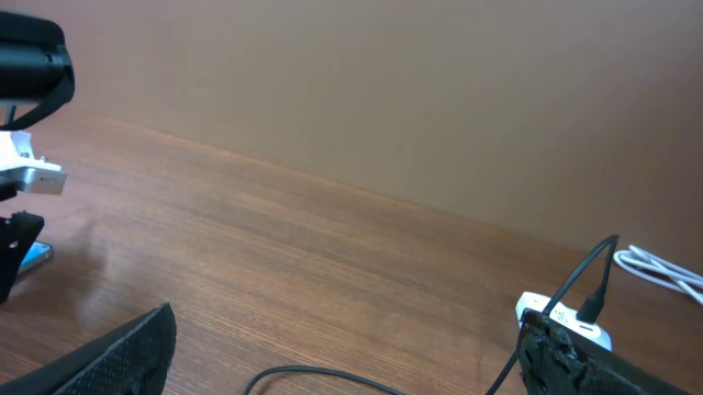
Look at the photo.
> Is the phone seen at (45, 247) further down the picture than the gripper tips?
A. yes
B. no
B
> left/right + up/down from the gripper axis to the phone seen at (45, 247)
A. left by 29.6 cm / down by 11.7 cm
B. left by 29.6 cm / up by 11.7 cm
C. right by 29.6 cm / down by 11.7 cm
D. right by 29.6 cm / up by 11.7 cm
A
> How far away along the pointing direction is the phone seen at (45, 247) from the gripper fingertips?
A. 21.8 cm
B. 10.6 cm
A
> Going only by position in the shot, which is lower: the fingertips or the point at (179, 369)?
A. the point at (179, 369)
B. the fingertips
A
